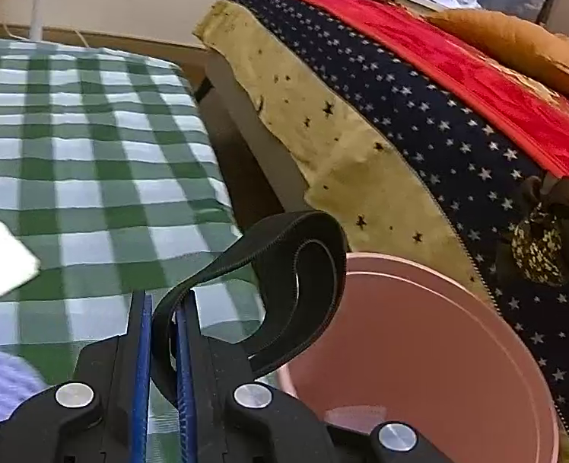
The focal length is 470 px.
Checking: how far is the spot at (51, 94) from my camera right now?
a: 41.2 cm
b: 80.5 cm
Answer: a
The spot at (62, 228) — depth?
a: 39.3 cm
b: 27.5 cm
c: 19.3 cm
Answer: b
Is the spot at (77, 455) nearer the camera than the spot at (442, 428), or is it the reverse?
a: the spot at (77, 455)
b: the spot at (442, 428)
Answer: a
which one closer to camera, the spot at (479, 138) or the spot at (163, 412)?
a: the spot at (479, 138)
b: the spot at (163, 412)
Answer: b
